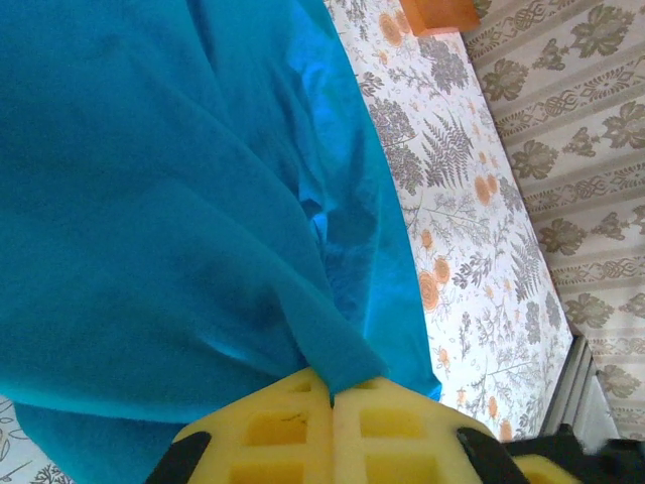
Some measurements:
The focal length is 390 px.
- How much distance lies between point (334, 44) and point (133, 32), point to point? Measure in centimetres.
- 16.5 centimetres.
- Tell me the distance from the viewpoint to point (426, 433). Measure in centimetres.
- 6.3 centimetres.
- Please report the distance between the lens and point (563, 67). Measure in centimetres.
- 58.5 centimetres.
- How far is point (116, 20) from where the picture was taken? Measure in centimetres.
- 20.6 centimetres.
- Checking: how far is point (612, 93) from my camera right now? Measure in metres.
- 0.558 metres.
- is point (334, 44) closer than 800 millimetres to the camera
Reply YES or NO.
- YES.
